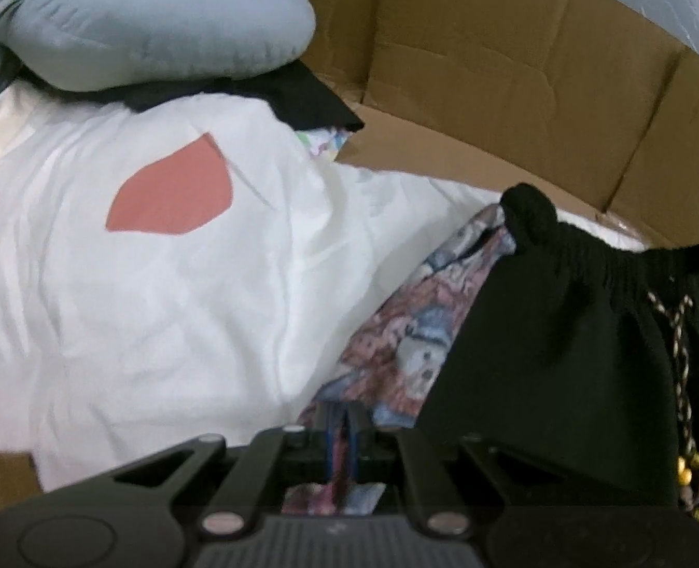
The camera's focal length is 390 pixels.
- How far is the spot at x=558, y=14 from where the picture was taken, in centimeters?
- Roughly 24.3 cm
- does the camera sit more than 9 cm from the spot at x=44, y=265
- Yes
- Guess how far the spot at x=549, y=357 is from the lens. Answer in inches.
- Roughly 7.0 in
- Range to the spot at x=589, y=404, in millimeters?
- Roughly 164 mm
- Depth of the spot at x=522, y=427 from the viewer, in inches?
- Roughly 6.1 in
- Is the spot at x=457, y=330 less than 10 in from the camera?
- Yes
